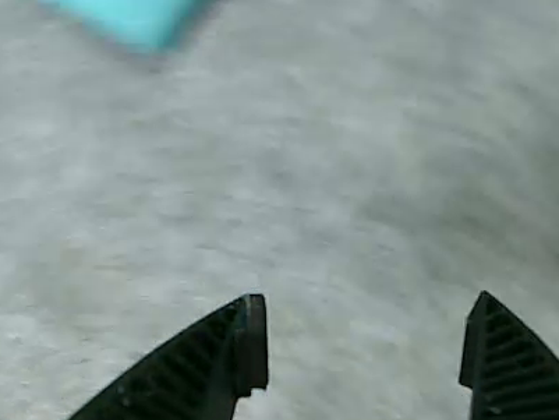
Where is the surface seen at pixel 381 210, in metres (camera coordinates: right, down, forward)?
(0.030, 0.000, 0.186)

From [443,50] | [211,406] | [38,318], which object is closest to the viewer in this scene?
[211,406]

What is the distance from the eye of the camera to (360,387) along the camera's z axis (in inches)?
7.84

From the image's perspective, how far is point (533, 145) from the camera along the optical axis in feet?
0.581

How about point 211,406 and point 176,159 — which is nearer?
point 211,406

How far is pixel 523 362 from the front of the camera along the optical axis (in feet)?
0.346

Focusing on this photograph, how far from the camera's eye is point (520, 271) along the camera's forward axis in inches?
7.29

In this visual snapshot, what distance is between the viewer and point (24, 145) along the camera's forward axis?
0.194m

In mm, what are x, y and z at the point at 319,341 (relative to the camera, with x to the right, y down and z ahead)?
(13, 41, 198)

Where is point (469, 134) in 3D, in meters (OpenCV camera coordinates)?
(0.053, -0.021, 0.178)

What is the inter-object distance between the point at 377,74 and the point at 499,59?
3.3 centimetres

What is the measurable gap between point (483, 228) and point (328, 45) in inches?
2.71

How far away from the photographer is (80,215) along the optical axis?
0.198 metres

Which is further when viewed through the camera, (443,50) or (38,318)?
(38,318)

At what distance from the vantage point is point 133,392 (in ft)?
0.328

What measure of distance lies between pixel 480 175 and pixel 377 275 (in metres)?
0.042

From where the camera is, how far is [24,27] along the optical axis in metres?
0.186

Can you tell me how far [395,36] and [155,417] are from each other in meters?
0.122

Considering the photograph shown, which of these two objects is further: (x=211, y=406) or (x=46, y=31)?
(x=46, y=31)

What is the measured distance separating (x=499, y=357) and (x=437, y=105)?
8.9cm

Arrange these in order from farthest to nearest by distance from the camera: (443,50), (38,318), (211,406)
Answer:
(38,318)
(443,50)
(211,406)

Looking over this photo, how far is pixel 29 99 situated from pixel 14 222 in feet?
0.128

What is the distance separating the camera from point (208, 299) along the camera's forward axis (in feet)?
0.653
